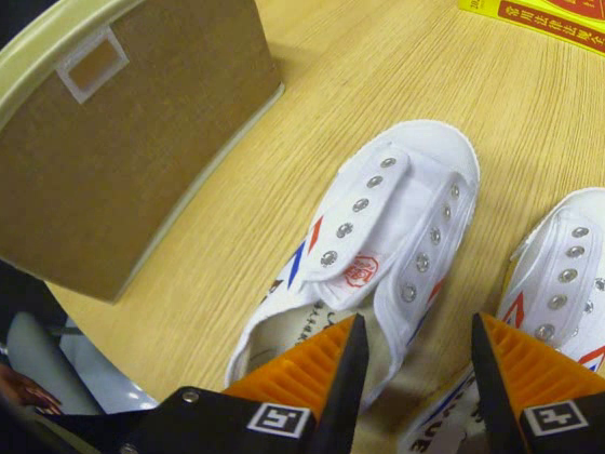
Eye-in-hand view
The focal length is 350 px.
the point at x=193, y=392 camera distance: 0.091 m
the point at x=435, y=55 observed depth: 0.285 m
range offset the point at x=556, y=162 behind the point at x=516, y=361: 0.120 m
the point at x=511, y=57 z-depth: 0.264 m
